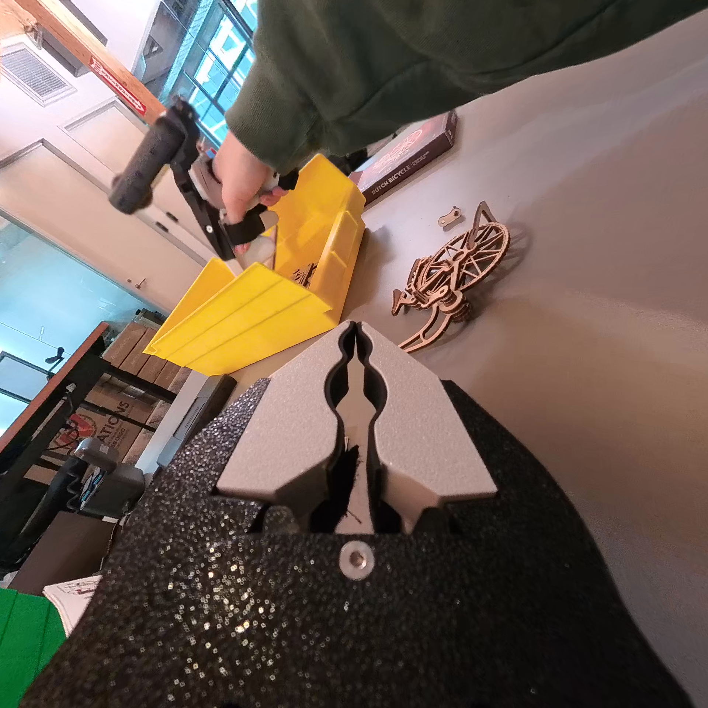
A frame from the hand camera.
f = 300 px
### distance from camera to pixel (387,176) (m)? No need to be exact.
0.42 m

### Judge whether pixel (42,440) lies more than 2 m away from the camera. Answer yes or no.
No

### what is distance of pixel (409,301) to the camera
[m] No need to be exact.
0.23 m

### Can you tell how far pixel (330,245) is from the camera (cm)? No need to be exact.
30 cm

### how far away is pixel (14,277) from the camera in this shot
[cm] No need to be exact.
285 cm

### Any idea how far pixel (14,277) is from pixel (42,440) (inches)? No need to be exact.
110 in

